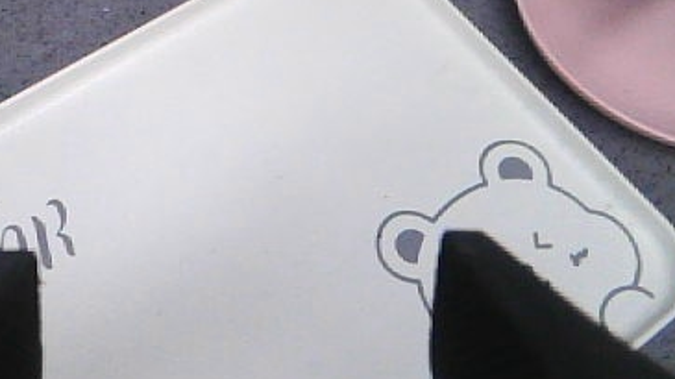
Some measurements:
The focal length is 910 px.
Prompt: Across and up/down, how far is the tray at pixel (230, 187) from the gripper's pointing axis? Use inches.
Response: right: 0.2 / down: 5.6

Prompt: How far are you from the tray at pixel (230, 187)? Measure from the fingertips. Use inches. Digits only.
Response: 12.6

